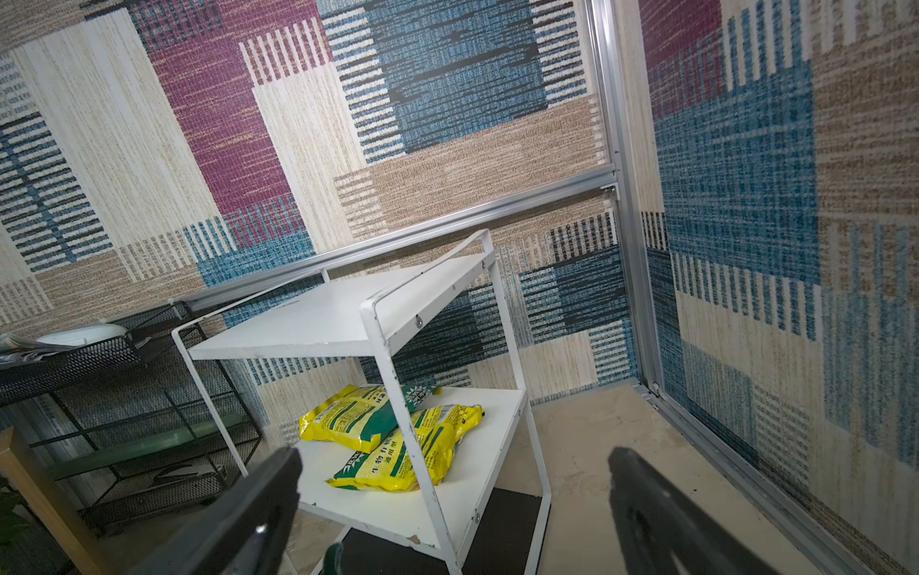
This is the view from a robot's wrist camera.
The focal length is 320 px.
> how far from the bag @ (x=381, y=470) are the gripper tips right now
0.280 meters
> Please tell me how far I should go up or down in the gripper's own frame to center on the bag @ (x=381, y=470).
0.220 meters down
